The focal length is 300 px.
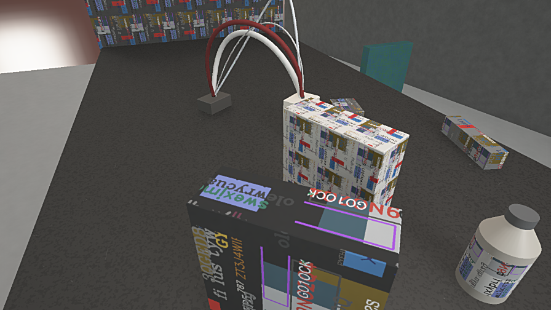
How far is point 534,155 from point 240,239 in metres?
2.673

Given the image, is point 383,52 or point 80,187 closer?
point 80,187

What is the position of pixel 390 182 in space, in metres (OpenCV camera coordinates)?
(0.147, 0.036, 0.383)

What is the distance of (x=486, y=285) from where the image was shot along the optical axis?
1.265 ft

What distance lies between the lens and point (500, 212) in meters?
0.540

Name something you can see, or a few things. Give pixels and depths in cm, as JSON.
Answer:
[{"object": "box", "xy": [474, 143], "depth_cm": 67.0}, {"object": "bottle", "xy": [499, 254], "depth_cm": 35.7}]

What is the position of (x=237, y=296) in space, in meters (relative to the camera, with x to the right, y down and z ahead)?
(-0.040, 0.145, 0.307)

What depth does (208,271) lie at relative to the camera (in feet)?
0.994

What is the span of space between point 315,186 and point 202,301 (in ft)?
0.727

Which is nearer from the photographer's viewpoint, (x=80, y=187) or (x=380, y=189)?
(x=380, y=189)

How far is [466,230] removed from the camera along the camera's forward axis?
19.88 inches

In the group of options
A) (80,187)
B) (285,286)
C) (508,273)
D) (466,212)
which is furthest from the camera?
(80,187)

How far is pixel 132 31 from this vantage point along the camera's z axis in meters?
1.565

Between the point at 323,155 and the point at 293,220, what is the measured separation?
0.177m

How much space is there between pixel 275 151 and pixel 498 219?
45.0cm

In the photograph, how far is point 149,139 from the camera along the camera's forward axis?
76.5 cm

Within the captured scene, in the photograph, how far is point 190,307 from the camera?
0.396 metres

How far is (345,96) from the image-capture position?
0.993m
